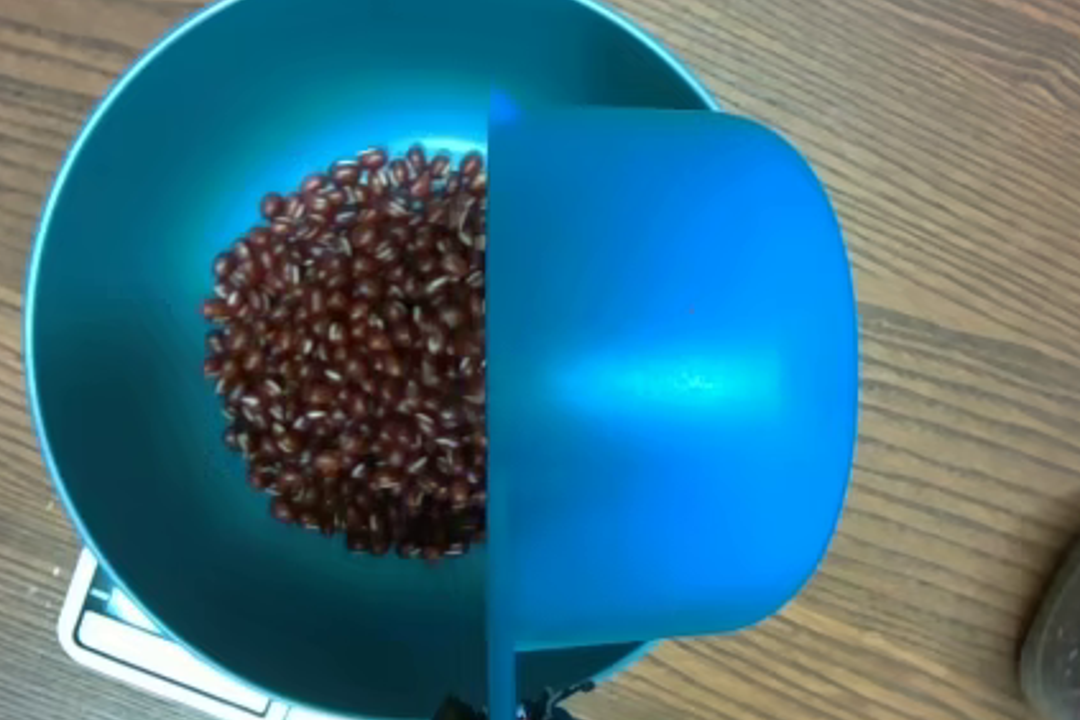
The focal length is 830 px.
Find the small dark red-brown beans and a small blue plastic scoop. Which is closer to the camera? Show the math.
Small dark red-brown beans: at (353, 345), depth ≈ 22.2 cm
Small blue plastic scoop: at (672, 371), depth ≈ 9.1 cm
Comparison: 9.1 < 22.2
Closer: small blue plastic scoop
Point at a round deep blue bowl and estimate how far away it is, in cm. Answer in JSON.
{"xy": [123, 271], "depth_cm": 19.6}
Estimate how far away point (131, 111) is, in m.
0.169
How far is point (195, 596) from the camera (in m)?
0.194
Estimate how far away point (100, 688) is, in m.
0.286
